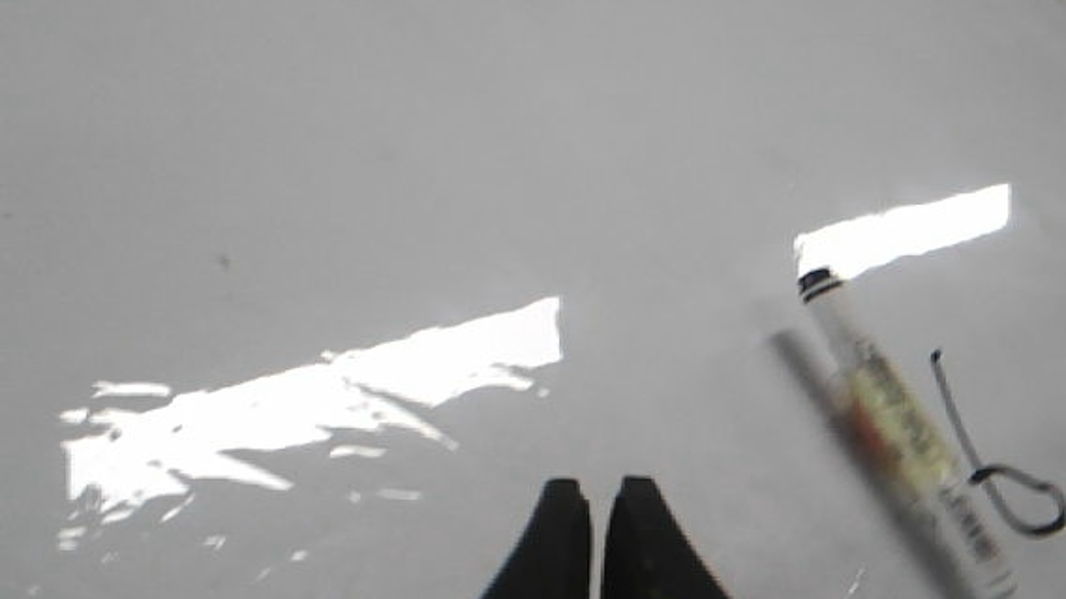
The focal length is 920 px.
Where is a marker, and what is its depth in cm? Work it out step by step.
Pixel: (920, 468)
Edge pixels: (888, 487), (951, 449)
Size in pixels = sqrt((951 - 888)**2 + (487 - 449)**2) = 74 px
True size ~ 2.4 cm
Depth = focal length * true size / size in pixels = 920 * 2.4 / 74 = 29.8 cm
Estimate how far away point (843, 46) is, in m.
0.453
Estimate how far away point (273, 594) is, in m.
0.216
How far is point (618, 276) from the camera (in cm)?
31.0
